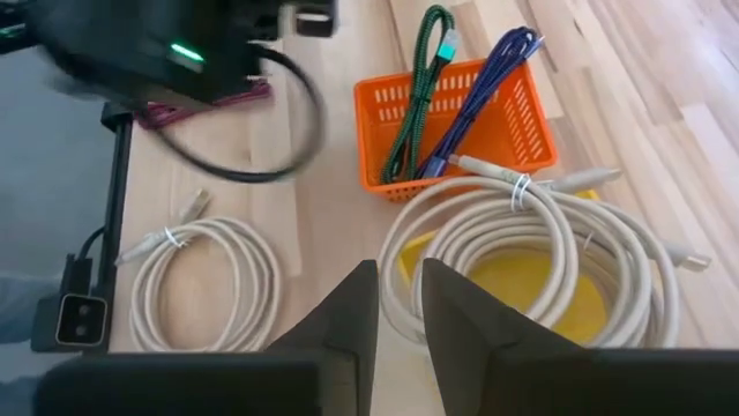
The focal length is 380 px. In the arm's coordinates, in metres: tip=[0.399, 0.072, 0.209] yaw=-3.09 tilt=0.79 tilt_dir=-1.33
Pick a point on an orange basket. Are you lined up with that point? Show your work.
Orange basket: pixel (499, 133)
Where the gripper would land if it went straight down: (429, 338)
Error right in the picture ≈ 0.080 m
Error up in the picture ≈ 0.187 m
Picture right, in the arm's axes = (cos(yaw), sin(yaw)) = (cos(-3.09), sin(-3.09)) = (-0.999, -0.052)
Picture up, in the arm's axes = (-sin(yaw), cos(yaw)) = (0.052, -0.999)
Move = error right × picture right + error up × picture up = 0.080 × (-0.999, -0.052) + 0.187 × (0.052, -0.999) = (-0.070, -0.191) m
New position = tip + move = (0.399, 0.072) + (-0.070, -0.191) = (0.329, -0.119) m
Length of the move = √((-0.070)² + (-0.191)²) = 0.203 m
Lined up (within 0.02 m)? 0.203 ≥ 0.02, so no
